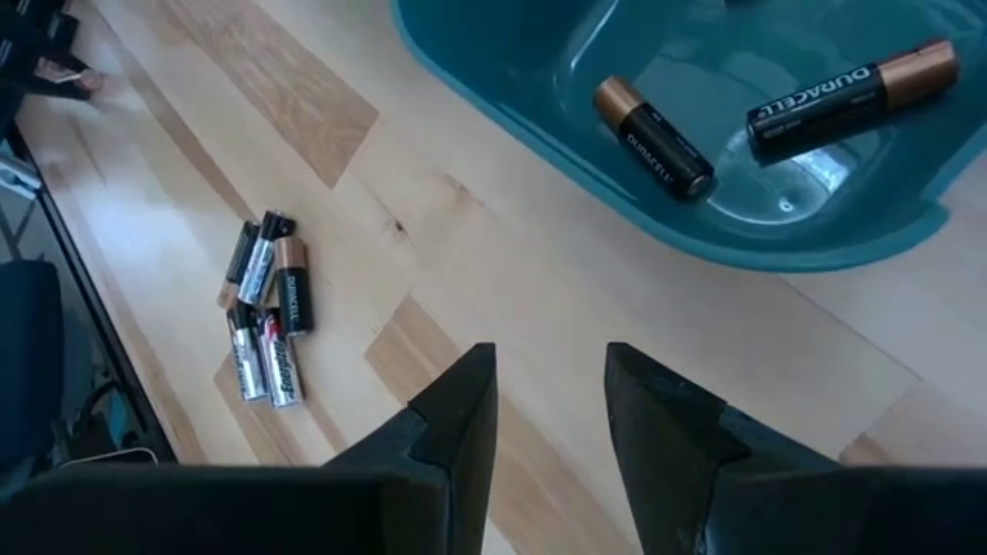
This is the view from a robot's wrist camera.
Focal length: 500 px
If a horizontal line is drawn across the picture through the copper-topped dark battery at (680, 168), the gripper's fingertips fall below it.
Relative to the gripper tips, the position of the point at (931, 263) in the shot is higher.
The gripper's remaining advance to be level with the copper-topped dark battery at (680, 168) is 6.5 cm.
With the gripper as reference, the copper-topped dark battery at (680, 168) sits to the right.
